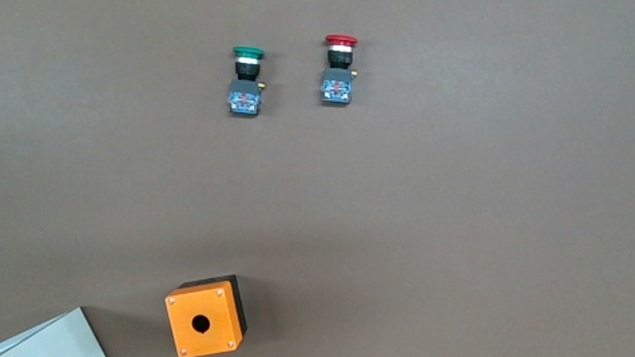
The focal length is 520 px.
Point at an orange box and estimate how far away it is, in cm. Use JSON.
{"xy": [206, 309], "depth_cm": 61.0}
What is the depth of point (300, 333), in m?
0.677
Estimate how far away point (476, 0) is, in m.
0.620
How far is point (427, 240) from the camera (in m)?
0.658
